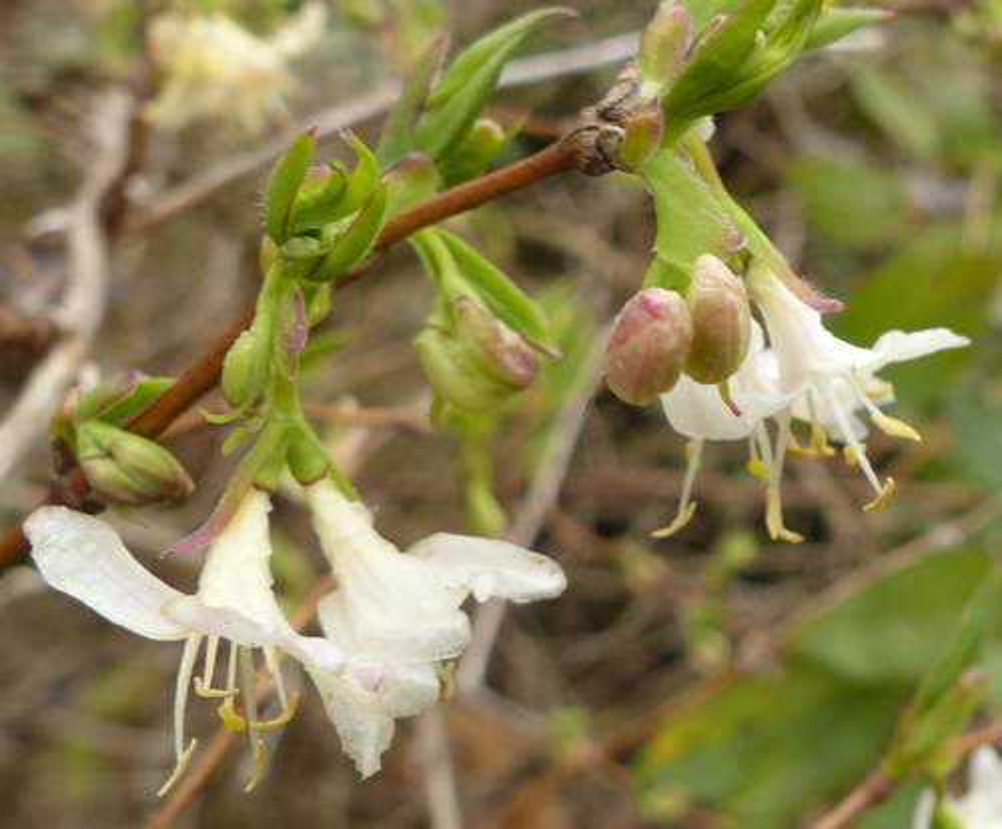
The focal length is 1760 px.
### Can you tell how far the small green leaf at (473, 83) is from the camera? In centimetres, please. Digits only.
9

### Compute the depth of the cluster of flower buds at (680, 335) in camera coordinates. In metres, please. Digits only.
0.08

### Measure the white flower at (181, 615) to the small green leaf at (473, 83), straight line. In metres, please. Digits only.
0.03

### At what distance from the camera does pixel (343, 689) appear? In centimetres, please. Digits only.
8

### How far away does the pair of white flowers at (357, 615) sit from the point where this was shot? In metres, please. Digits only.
0.09

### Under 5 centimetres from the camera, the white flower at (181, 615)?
no

